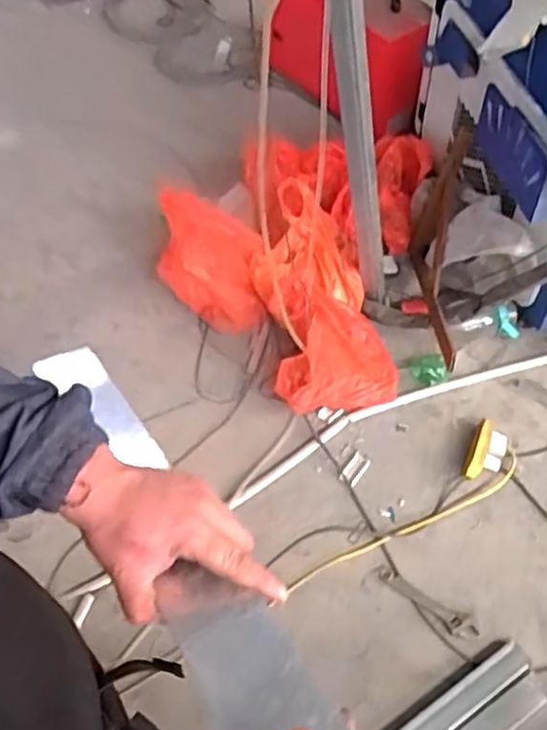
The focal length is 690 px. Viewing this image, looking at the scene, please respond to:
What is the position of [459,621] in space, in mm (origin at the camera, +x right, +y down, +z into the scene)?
(393, 543, 1383)

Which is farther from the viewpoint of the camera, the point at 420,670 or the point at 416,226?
the point at 416,226

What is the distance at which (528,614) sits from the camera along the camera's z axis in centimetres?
136.9

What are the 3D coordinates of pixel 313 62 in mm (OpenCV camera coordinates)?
(128, -910, 2209)

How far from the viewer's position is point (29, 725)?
31.3 centimetres

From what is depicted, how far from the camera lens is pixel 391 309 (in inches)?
71.75

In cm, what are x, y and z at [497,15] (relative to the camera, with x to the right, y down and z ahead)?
(49.9, -76.7, 158.6)

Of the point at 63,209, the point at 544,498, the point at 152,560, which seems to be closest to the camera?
the point at 152,560

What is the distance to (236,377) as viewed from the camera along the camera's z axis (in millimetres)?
1785

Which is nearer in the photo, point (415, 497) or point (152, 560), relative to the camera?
point (152, 560)

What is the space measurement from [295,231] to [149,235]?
442 mm

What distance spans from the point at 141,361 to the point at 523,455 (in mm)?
1014

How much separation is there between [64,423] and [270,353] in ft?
4.202

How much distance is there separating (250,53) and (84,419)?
2.217 meters

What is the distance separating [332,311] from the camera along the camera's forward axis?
174.6cm

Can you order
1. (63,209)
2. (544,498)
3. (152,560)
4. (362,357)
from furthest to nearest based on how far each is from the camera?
(63,209) > (362,357) > (544,498) > (152,560)

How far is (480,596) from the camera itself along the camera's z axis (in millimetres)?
1407

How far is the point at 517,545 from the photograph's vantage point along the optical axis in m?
1.479

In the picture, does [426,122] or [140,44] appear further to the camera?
[140,44]

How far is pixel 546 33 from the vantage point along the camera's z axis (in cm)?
135.0

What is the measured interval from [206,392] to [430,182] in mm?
808

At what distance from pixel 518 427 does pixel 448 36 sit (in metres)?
0.973

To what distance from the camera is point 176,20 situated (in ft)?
8.455
